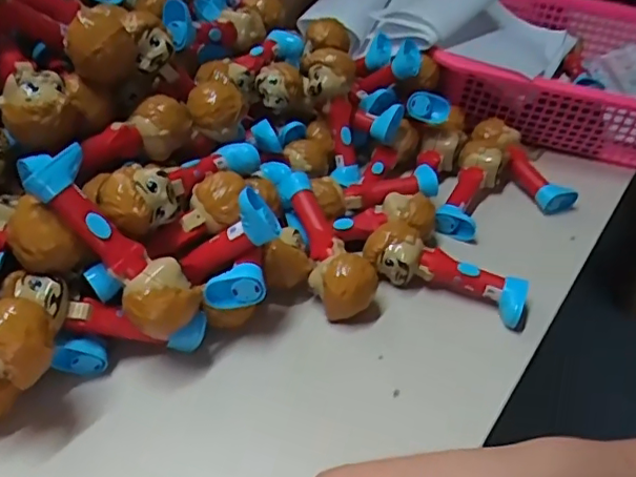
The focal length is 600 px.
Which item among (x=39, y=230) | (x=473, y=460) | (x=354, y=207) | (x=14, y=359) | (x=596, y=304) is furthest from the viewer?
(x=596, y=304)

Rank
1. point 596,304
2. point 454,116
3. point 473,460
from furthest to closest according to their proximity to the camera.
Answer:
point 596,304 → point 454,116 → point 473,460

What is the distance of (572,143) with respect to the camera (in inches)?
25.60

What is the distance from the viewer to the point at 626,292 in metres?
1.378

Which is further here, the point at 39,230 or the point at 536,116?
the point at 536,116

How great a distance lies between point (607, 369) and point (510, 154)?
109.4 cm

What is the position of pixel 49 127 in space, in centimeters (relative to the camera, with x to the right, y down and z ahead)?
(-16.7, -6.9, 37.6)

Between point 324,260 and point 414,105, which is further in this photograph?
point 414,105

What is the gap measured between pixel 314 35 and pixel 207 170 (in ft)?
0.675

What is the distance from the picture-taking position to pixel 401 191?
523 millimetres

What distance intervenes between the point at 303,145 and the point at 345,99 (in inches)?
2.98

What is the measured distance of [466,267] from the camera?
1.503ft

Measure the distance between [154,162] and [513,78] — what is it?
0.364 metres

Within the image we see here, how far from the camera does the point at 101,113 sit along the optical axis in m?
0.418

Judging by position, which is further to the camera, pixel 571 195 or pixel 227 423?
pixel 571 195

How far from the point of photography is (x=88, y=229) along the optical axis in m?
0.352

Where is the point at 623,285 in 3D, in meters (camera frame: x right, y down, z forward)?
(0.693, 0.106, 1.364)

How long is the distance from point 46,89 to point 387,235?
25.4cm

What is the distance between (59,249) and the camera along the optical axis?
0.356 m

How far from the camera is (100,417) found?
1.185 feet

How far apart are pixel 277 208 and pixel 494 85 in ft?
0.956

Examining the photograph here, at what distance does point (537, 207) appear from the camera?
0.584 m

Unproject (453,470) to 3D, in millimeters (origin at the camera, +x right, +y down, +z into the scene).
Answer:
(59, 101, 263)
